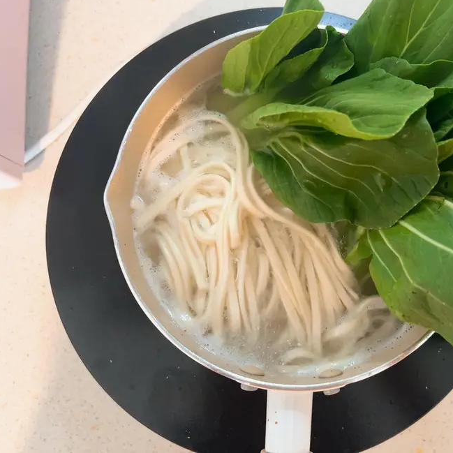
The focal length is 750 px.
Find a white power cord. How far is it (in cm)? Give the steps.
Position in the image: (68, 119)
Edges: (24, 163), (137, 53)
Size in pixels = √((137 - 24)² + (163 - 53)²) = 158 px
Actual size ≈ 9.5 cm
Depth = focal length · actual size / size in pixels = 750 · 9.5 / 158 = 45.1 cm
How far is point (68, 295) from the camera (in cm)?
41.8
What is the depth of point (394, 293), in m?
0.329
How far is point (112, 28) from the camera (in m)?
0.474
